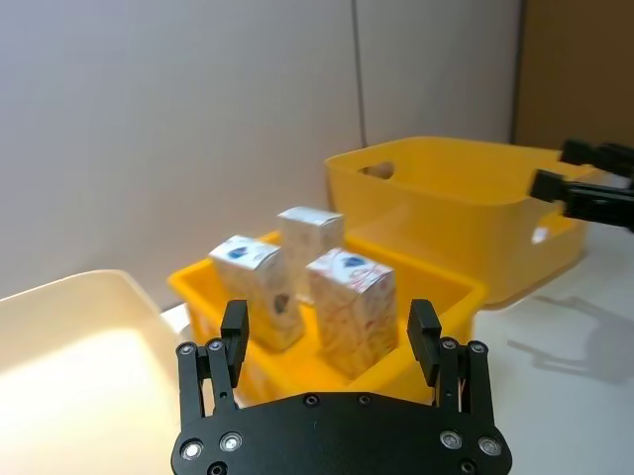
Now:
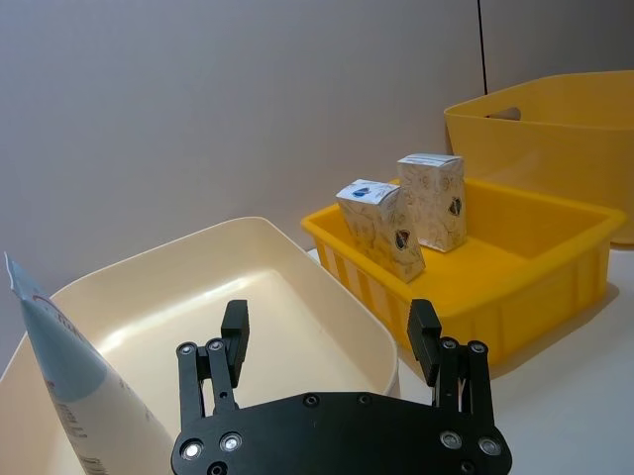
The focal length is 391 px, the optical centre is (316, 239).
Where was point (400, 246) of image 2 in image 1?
[279, 311]
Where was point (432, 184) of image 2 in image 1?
[313, 242]
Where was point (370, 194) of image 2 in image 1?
[248, 256]
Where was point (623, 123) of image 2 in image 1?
[475, 186]
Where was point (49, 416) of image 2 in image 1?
out of view
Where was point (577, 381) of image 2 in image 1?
hidden
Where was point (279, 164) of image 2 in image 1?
[145, 208]
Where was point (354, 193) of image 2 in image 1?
[230, 253]
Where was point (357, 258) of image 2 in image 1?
hidden
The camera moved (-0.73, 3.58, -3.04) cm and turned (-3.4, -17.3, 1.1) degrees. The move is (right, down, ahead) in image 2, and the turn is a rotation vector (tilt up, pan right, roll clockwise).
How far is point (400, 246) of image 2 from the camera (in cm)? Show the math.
Match in image 1: (279, 311)
Lens distortion: small
Corrected for the turn = (279, 311) rotated by (3.4, 17.3, -1.1) degrees = (399, 288)
Disparity in y = 288 - 246 = 42 px
Pixels from centre = 288 - 239 = 49 px
Depth = (focal length * move down - pixels from centre * move ahead) / disparity = (391 * 3.58 - 49 * (-3.04)) / 42 = (1399.78 - (-148.96)) / 42 = 1548.74 / 42 = 36.9 cm
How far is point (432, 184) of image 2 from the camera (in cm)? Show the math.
Match in image 1: (313, 242)
Lens distortion: small
Corrected for the turn = (313, 242) rotated by (3.4, 17.3, -1.1) degrees = (434, 217)
Disparity in y = 217 - 184 = 33 px
Pixels from centre = 217 - 239 = -22 px
Depth = (focal length * move down - pixels from centre * move ahead) / disparity = (391 * 3.58 - (-22) * (-3.04)) / 33 = (1399.78 - 66.88) / 33 = 1332.9 / 33 = 40.4 cm
